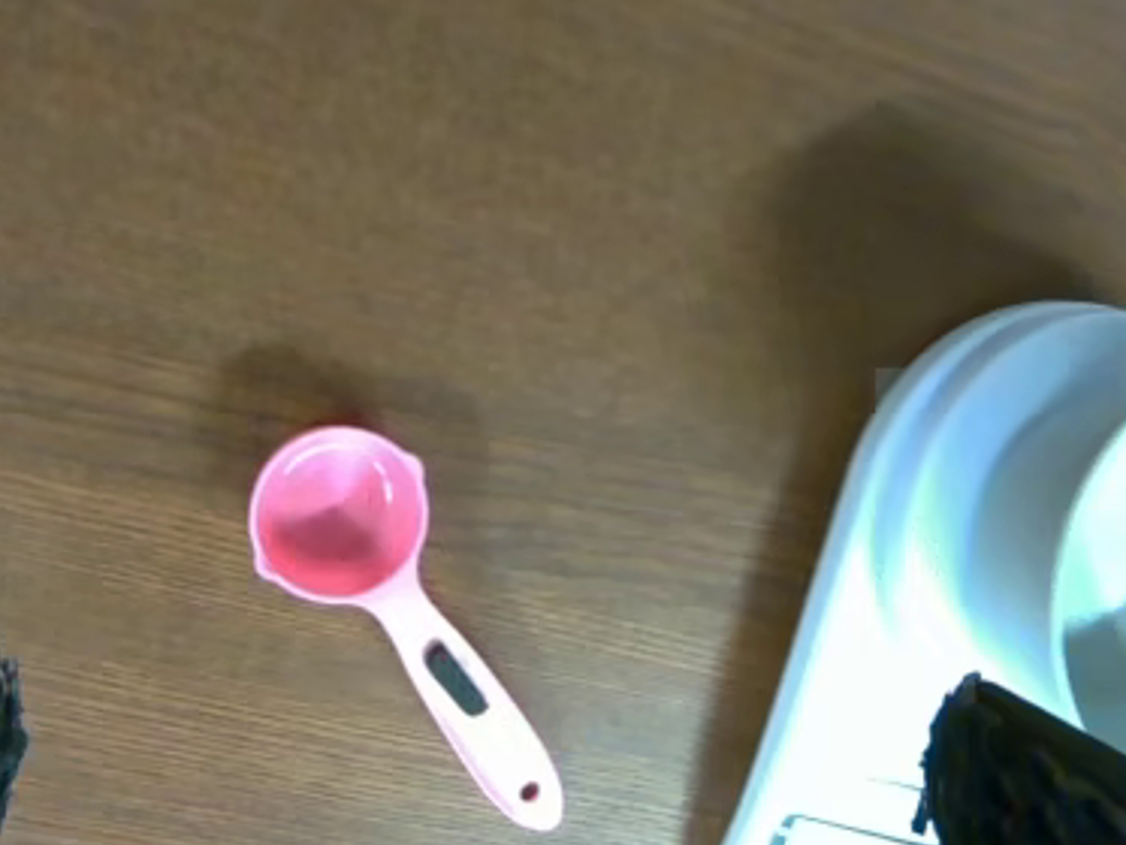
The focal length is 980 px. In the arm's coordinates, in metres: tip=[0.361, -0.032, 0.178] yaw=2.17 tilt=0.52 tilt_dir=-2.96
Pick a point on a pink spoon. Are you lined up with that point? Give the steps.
Pink spoon: pixel (339, 511)
Where the gripper would land: (334, 509)
Offset right in the image: about 0.001 m
Offset up in the image: about -0.001 m
Image right, in the arm's axes = (cos(yaw), sin(yaw)) = (cos(2.17), sin(2.17)) = (-0.564, 0.826)
Image up, in the arm's axes = (-sin(yaw), cos(yaw)) = (-0.826, -0.564)
Move = offset right * image right + offset up * image up = 0.001 * (-0.564, 0.826) + (-0.001) * (-0.826, -0.564) = (0.000, 0.001) m
Goal = tip + move = (0.361, -0.032) + (0.000, 0.001) = (0.361, -0.031) m
Length of the move = sqrt(0.000^2 + 0.001^2) = 0.001 m
Lined up (within 0.02 m)? 0.001 < 0.02, so yes
